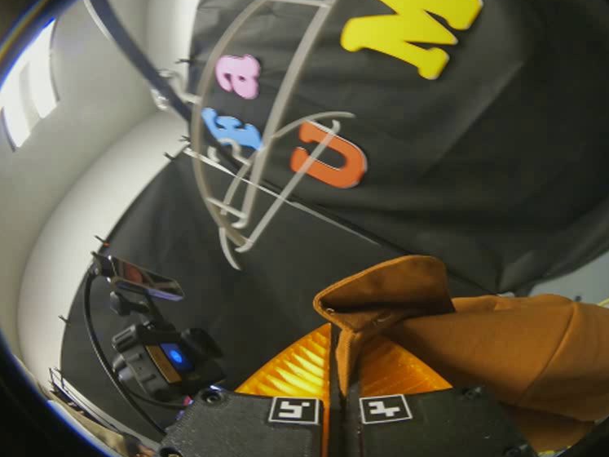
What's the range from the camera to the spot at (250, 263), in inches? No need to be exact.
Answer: 51 in
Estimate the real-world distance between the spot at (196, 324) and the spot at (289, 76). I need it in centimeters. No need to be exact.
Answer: 139 cm
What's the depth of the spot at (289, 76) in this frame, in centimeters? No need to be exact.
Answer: 80 cm
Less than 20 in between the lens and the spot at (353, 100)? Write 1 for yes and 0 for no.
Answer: 0
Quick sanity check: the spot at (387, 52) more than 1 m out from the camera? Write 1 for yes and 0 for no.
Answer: 0
